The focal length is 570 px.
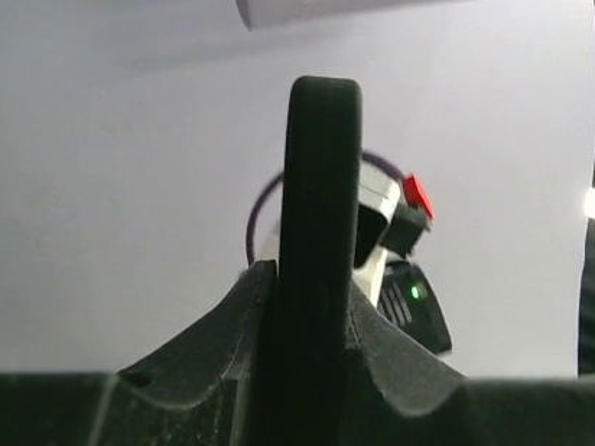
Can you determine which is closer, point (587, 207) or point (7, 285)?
point (7, 285)

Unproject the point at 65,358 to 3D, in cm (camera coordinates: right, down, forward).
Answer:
(-29.2, 17.1, 72.0)

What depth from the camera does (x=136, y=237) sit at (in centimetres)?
70.3

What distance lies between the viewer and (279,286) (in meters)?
0.098

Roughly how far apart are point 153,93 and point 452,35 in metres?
0.385

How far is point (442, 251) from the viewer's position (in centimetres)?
79.7

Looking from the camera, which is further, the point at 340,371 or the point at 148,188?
the point at 148,188

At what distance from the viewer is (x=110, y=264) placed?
2.308 ft

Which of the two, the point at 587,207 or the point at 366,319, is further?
the point at 587,207

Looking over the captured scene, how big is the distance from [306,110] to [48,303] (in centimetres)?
68.2

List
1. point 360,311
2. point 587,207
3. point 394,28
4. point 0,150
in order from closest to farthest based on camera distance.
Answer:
point 360,311 → point 0,150 → point 394,28 → point 587,207

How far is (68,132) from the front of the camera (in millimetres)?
658

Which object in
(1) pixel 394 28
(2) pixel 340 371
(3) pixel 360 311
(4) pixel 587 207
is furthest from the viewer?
(4) pixel 587 207

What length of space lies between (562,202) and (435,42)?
309 mm

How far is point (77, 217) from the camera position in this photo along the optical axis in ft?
2.236

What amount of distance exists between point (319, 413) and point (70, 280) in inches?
26.18

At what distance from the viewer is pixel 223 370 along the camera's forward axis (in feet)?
0.262

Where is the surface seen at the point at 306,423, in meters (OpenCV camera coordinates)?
(0.002, 0.034, 0.096)

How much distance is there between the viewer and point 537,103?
0.768m

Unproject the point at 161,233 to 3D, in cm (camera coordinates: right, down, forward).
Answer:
(-16.9, 1.2, 70.8)

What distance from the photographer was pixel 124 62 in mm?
654

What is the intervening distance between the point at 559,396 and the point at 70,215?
2.318 ft

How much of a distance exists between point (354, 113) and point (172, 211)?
2.051ft
